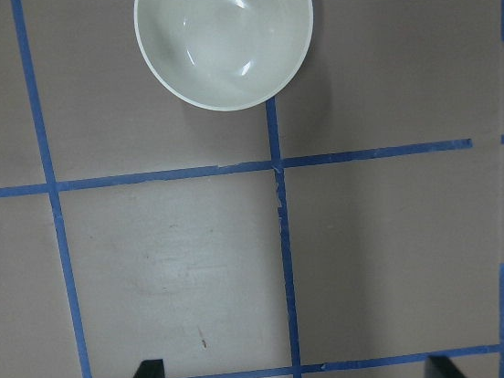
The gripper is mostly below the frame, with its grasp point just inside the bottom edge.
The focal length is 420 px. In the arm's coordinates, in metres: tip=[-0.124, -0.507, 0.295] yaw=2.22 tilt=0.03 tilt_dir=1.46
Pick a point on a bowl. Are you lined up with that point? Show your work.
Bowl: pixel (225, 52)
Spot straight below the gripper: (265, 229)
Gap right in the picture ≈ -0.037 m
Gap up in the picture ≈ 0.183 m
Picture right, in the arm's axes = (cos(yaw), sin(yaw)) = (cos(2.22), sin(2.22)) = (-0.605, 0.797)
Picture up, in the arm's axes = (-sin(yaw), cos(yaw)) = (-0.797, -0.605)
Move = gap right × picture right + gap up × picture up = -0.037 × (-0.605, 0.797) + 0.183 × (-0.797, -0.605) = (-0.123, -0.140) m
Target = tip + move = (-0.124, -0.507) + (-0.123, -0.140) = (-0.247, -0.647) m
Length of the move = √((-0.123)² + (-0.140)²) = 0.186 m
Lined up (within 0.02 m)? 0.186 ≥ 0.02, so no
